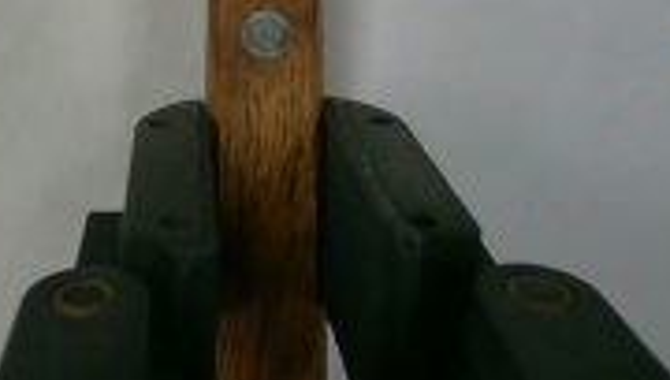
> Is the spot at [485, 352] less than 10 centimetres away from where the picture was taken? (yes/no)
yes
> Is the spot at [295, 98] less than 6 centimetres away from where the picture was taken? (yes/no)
no
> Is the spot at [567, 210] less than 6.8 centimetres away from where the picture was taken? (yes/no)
no
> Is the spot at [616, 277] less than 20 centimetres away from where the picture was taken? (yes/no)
yes
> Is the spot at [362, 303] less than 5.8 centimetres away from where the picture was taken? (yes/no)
no
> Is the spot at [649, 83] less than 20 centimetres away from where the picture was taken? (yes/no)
yes
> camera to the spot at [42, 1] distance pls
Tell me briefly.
From where the picture was taken, the spot at [42, 1] is about 11.9 centimetres away.
